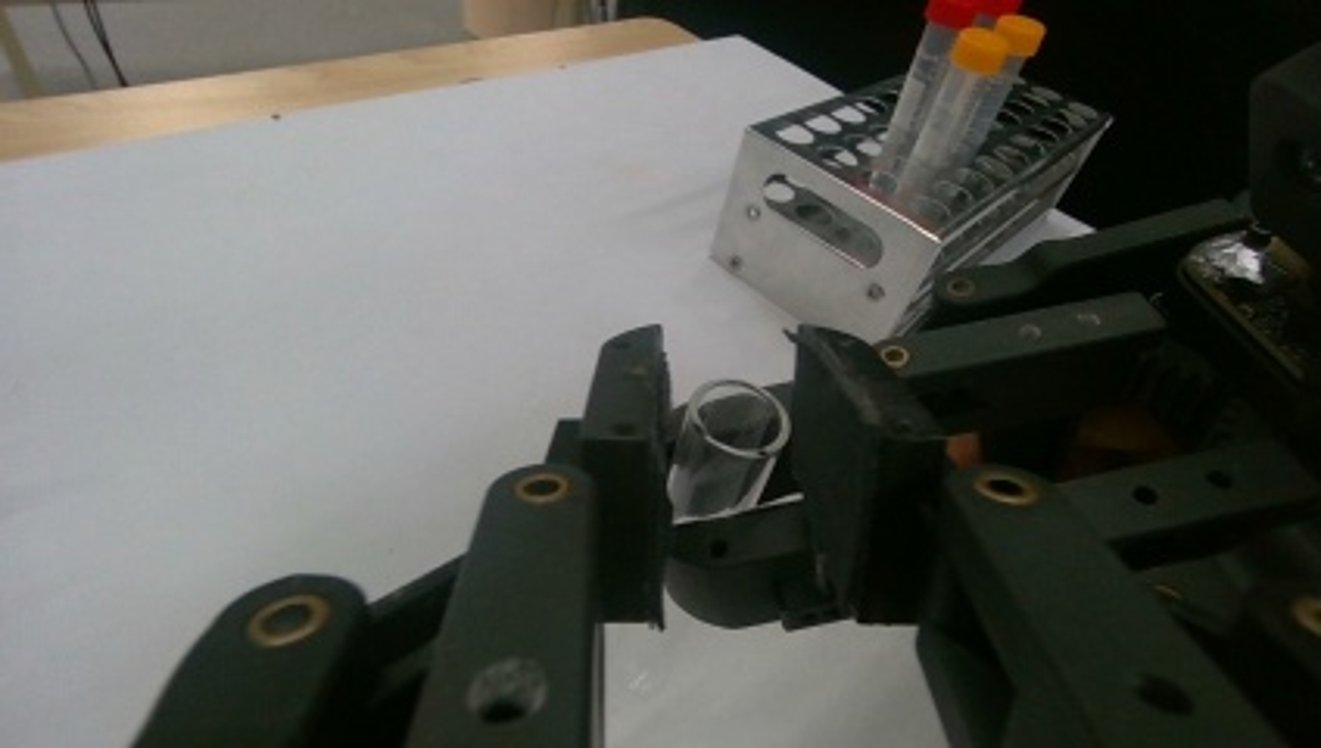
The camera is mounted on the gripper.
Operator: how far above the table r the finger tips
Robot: 12.7 centimetres
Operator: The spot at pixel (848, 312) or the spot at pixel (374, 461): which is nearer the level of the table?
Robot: the spot at pixel (374, 461)
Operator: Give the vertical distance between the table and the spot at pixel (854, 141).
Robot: 7.2 centimetres
